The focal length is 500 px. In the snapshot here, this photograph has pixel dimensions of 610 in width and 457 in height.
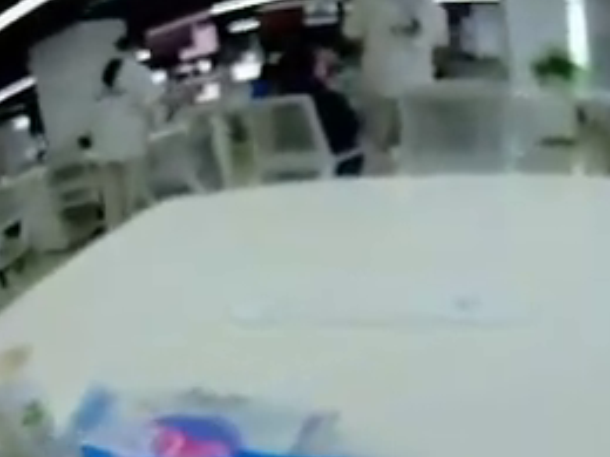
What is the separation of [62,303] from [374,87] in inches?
83.06

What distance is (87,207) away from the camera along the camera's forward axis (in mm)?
3827

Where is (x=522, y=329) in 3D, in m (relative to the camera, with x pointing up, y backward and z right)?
(-0.084, -0.408, 0.194)

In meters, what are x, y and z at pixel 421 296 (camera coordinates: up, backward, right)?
(-0.068, -0.496, 0.119)

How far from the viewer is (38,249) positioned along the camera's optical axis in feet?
12.671

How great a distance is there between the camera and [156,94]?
136.85 inches

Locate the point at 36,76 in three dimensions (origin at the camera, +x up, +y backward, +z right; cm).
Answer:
(202.3, -520.2, -318.5)

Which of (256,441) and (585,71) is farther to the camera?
(585,71)

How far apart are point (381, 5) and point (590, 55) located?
12.967ft

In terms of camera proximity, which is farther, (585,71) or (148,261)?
(585,71)

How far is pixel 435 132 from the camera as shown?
2.210 meters

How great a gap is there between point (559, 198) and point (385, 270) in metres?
0.390

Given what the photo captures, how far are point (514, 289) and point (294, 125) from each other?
6.514 ft

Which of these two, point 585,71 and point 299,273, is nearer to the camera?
point 299,273

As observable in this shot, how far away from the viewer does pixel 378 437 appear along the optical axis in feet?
1.021

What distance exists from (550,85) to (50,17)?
5.256 meters

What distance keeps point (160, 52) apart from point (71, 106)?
8.408 ft

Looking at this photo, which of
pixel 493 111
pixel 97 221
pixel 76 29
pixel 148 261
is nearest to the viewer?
pixel 148 261

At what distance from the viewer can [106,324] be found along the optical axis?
0.572 meters

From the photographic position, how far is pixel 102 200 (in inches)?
142.10

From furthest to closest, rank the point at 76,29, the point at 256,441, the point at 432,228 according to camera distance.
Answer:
the point at 76,29 → the point at 432,228 → the point at 256,441

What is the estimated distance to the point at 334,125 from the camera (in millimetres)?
2445

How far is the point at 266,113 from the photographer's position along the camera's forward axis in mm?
2465
